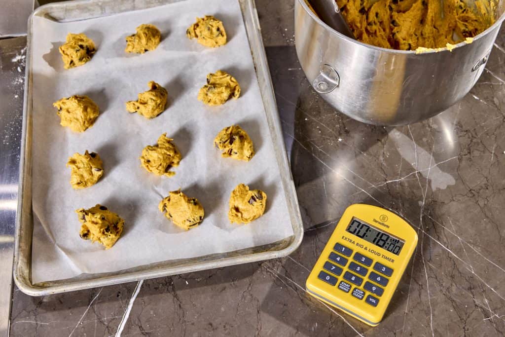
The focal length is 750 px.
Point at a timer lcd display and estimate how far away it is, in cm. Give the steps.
Position in the image: (375, 236)
Endpoints: (349, 224), (401, 248)
Apparent size = sqrt((401 - 349)^2 + (248 - 224)^2) = 57 px
True size: about 6.7 cm
Distance from the camera = focal length * true size / apparent size = 750 * 6.7 / 57 = 88.2 cm
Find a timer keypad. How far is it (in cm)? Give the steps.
Position in the image: (354, 277)
Endpoints: (327, 260), (383, 289)
Apparent size = sqrt((383 - 327)^2 + (289 - 260)^2) = 63 px
True size: about 7.2 cm
Distance from the camera = focal length * true size / apparent size = 750 * 7.2 / 63 = 85.7 cm
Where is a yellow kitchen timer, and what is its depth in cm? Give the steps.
Position in the image: (363, 262)
Endpoints: (339, 308), (390, 211)
Apparent size = sqrt((390 - 339)^2 + (308 - 211)^2) = 110 px
True size: about 12.4 cm
Distance from the camera = focal length * true size / apparent size = 750 * 12.4 / 110 = 84.5 cm
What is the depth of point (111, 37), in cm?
107.9
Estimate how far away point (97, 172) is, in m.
0.95
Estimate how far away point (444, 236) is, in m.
0.90
